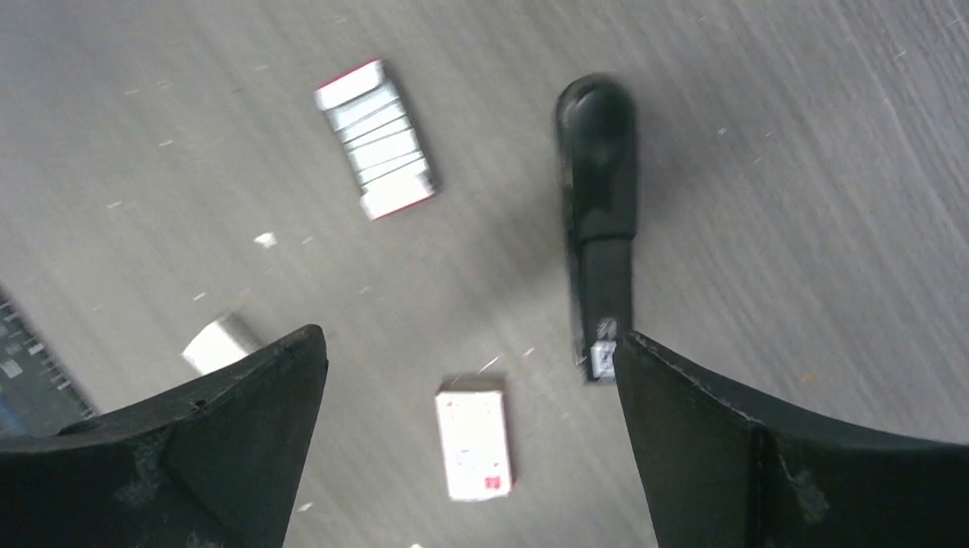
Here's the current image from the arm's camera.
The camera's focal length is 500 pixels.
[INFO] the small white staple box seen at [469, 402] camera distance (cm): 28.0
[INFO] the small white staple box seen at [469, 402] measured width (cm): 3.9
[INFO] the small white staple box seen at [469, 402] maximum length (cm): 7.3
